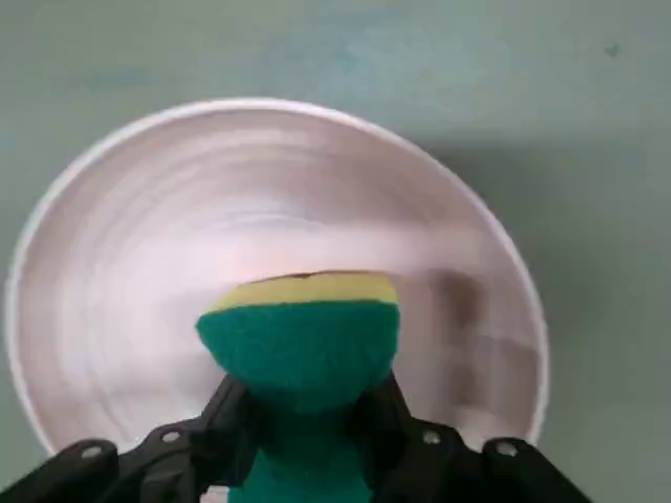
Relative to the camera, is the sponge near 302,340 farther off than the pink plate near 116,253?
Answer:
nope
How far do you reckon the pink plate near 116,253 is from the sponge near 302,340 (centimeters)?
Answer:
~9.1 centimeters
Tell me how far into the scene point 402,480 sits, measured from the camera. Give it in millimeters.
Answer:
~83 millimeters
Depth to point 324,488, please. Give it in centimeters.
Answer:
~13.0 centimeters
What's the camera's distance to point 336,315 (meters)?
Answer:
~0.123 meters
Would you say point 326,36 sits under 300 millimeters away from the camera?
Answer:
yep
